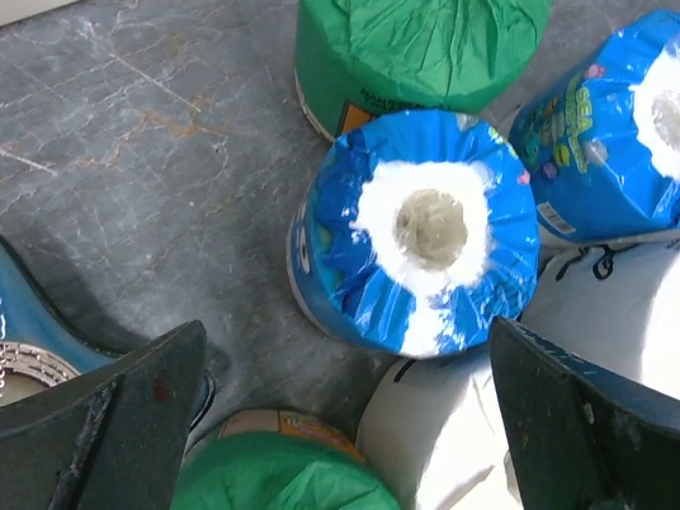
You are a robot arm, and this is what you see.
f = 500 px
Operator: Please identify which of the white roll at (656, 312) and the green roll at (397, 37) is closest to the gripper fingertips. Answer in a sentence.
Robot: Looking at the white roll at (656, 312) and the green roll at (397, 37), the one closer to the robot's fingers is the green roll.
Operator: how far r the fingers from the blue roll at (414, 240)
Answer in a sentence.
Robot: The separation between the fingertips and the blue roll at (414, 240) measures 8.4 centimeters.
